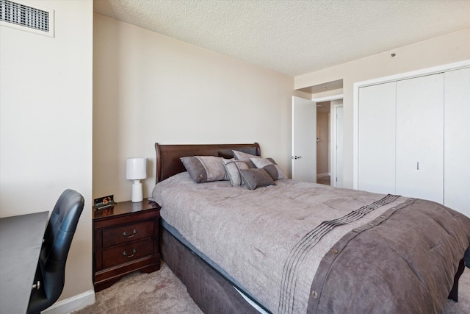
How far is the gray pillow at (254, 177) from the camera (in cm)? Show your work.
Edges: (241, 181), (272, 179)
True size ~ 35.0 cm
Size in the image = sqrt((272 - 241)**2 + (181 - 179)**2) = 31 px
Focal length ~ 220 px
Depth = focal length * true size / size in the image = 220 * 35.0 / 31 = 248.4 cm
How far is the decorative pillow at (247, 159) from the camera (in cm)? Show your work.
Edges: (232, 150), (259, 157)
True size ~ 37.5 cm
Size in the image = sqrt((259 - 232)**2 + (157 - 150)**2) = 28 px
Depth = focal length * true size / size in the image = 220 * 37.5 / 28 = 294.6 cm
